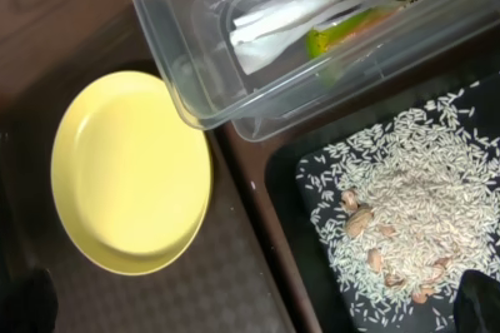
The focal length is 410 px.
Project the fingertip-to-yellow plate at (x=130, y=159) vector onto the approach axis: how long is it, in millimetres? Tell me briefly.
Looks like 277 millimeters.
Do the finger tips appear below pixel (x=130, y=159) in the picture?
Yes.
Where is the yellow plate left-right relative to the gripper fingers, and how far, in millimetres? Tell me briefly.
Roughly 116 millimeters to the left for the yellow plate.
